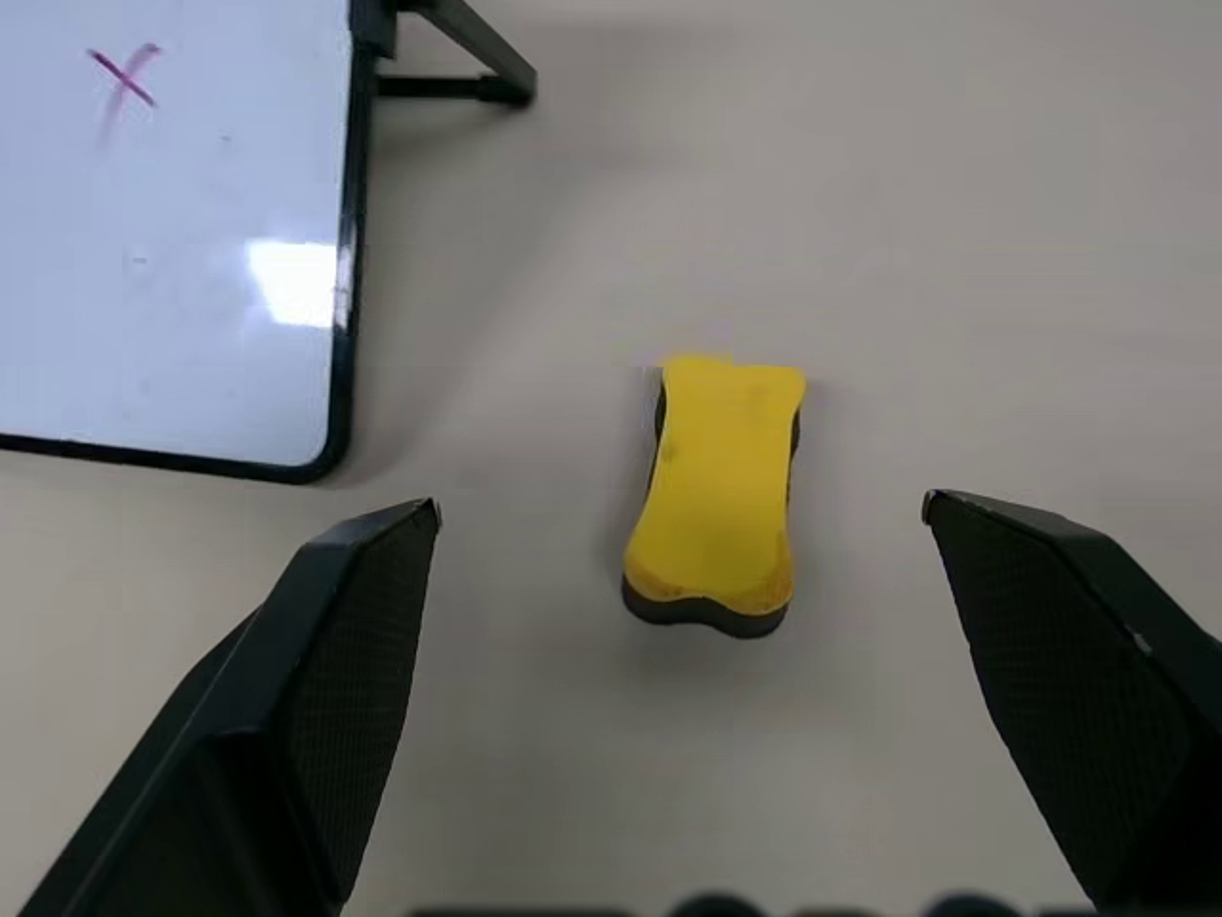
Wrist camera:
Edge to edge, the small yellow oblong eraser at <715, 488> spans 0.034 meters.
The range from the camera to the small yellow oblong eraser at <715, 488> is 0.182 meters.
